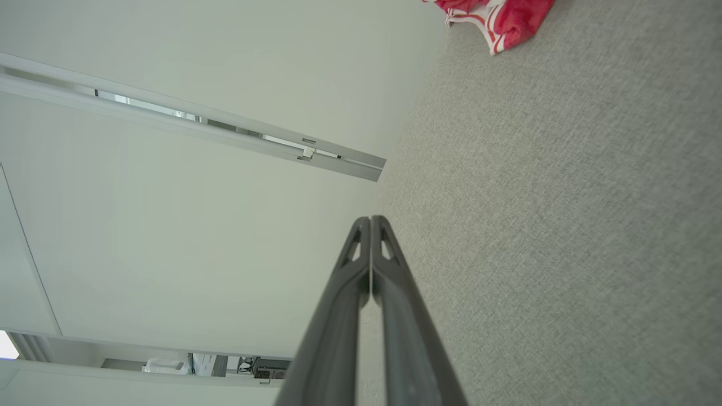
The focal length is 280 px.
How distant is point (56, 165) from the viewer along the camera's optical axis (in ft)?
2.337

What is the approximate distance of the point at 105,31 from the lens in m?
0.570

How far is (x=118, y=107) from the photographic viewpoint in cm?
64.5

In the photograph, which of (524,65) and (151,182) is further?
(151,182)

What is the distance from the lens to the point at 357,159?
793 mm

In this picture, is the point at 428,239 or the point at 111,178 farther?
the point at 111,178

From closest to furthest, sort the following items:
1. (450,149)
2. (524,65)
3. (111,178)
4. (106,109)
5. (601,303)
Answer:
1. (601,303)
2. (524,65)
3. (450,149)
4. (106,109)
5. (111,178)

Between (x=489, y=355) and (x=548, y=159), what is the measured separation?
13.0cm

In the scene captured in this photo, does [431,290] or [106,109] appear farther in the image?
[106,109]

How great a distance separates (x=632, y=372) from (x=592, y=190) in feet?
0.276

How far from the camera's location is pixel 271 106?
0.691 m

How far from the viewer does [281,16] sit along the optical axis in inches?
23.33

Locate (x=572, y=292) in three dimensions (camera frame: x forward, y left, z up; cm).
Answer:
(14.0, -11.0, -4.7)

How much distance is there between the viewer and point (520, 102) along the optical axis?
0.196 meters

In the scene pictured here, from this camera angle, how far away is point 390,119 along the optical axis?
2.424 ft

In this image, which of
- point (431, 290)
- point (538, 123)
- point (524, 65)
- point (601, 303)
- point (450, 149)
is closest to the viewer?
point (601, 303)

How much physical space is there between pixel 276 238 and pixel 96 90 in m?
0.585

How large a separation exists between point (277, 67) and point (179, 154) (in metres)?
0.354

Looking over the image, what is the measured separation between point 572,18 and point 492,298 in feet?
0.616

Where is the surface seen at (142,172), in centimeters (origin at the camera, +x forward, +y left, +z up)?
(74.9, 59.3, 8.0)

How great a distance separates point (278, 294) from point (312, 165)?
0.547 meters

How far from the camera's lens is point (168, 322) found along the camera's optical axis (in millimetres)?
1071

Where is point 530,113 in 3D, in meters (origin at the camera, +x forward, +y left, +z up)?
(0.186, -0.116, 0.060)
